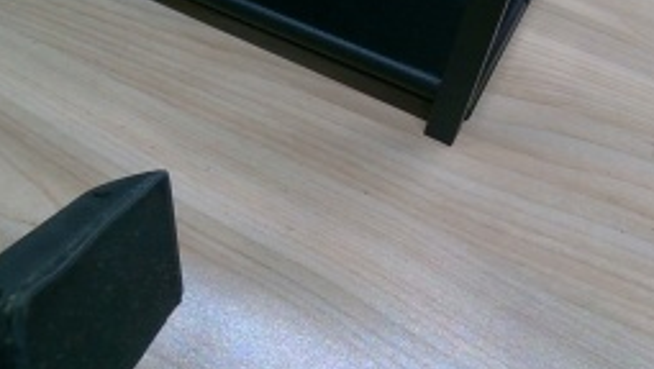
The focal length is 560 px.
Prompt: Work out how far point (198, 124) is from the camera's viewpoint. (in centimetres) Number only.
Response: 18.9

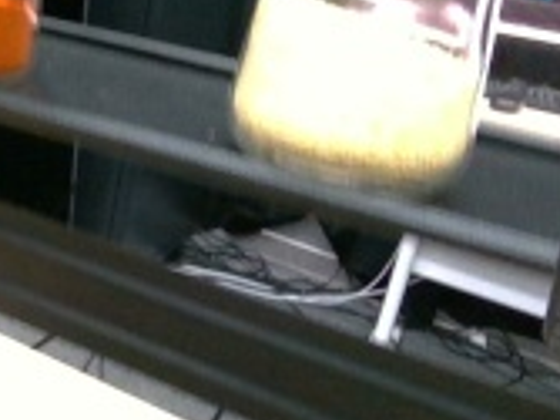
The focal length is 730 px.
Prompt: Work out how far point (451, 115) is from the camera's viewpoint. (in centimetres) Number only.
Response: 19.1

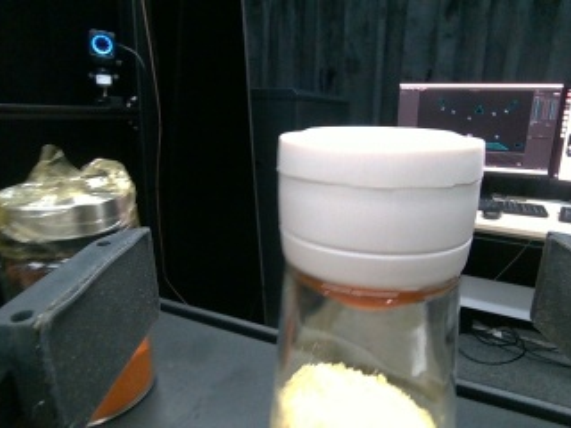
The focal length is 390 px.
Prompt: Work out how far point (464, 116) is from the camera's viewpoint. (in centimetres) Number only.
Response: 173.2

